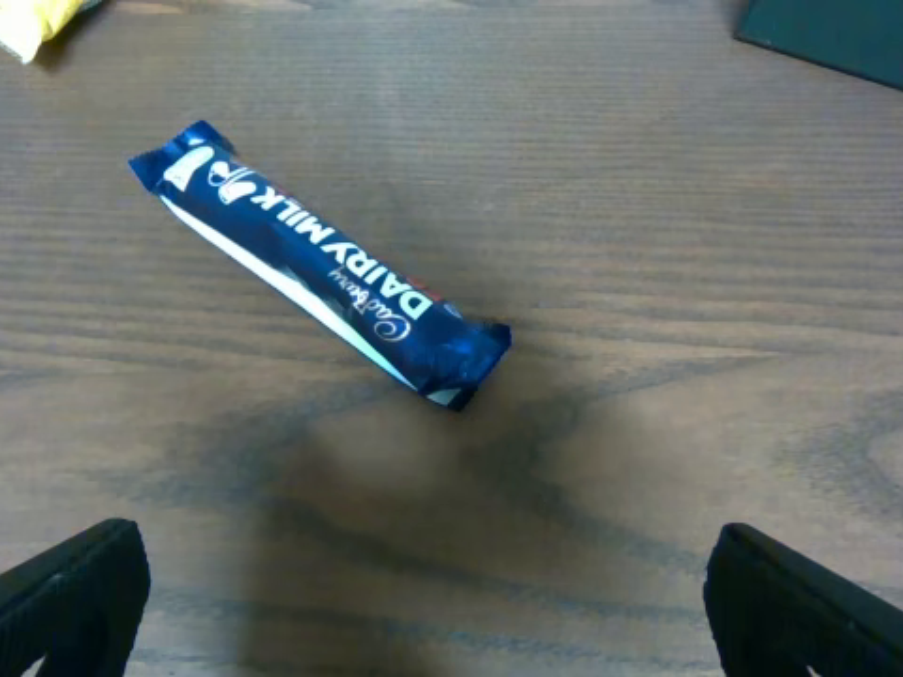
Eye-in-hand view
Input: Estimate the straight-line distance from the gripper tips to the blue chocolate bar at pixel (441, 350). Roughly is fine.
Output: 10 cm
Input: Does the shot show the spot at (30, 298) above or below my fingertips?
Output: above
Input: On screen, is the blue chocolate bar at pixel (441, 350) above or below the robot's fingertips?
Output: above
